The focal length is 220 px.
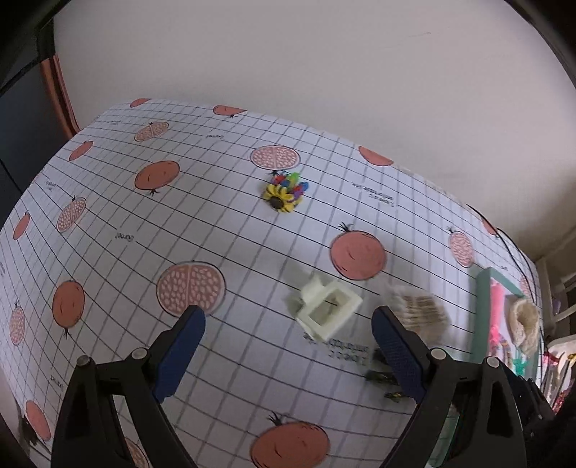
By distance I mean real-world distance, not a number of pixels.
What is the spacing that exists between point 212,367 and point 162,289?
0.087m

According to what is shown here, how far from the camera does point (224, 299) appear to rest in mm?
193

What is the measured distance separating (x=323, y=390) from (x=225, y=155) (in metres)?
0.308

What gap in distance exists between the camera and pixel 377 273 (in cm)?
23.4

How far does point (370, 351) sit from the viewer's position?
18.7cm

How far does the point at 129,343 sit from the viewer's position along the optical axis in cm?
15.7

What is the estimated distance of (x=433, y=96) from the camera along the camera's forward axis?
24.1 cm

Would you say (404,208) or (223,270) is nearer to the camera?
(223,270)

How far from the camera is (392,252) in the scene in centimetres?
25.9

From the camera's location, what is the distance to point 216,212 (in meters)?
0.238

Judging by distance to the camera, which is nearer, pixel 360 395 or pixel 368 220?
pixel 360 395

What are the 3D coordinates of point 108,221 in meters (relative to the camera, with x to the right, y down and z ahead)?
(-0.230, -0.034, 0.213)

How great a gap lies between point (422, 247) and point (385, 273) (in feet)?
0.318

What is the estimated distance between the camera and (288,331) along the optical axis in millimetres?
187

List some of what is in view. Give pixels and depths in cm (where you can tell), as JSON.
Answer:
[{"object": "green-rimmed tray", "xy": [482, 310]}, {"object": "colourful sunflower clip", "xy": [285, 193], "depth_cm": 23.9}]

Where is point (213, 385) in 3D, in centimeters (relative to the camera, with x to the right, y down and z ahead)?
(-6.3, 11.4, 15.3)

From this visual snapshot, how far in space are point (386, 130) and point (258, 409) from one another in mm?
421

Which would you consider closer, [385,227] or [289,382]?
[289,382]
